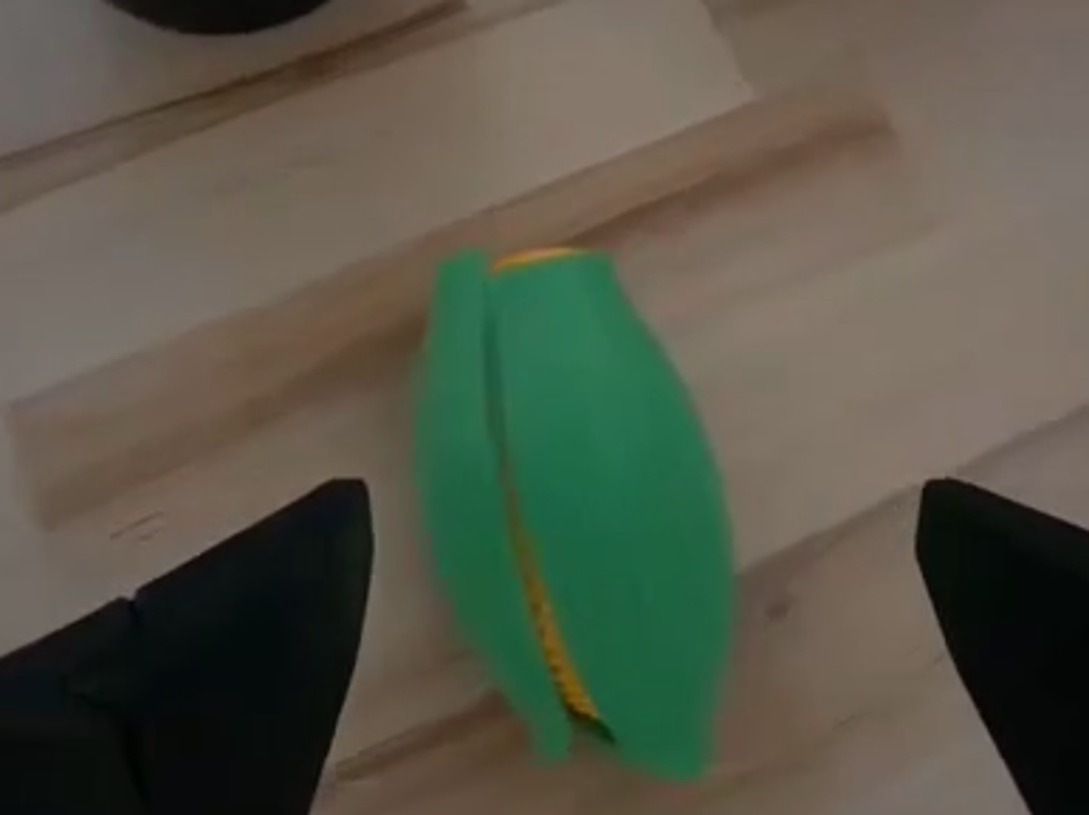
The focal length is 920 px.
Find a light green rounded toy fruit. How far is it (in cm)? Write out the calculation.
Pixel: (576, 523)
Edges: (542, 253), (602, 737)
Apparent size = sqrt((602 - 542)^2 + (737 - 253)^2) = 488 px
True size: about 8.0 cm
Depth = focal length * true size / apparent size = 920 * 8.0 / 488 = 15.1 cm
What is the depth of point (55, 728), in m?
0.055
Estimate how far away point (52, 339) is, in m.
0.188
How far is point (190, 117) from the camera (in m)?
0.203
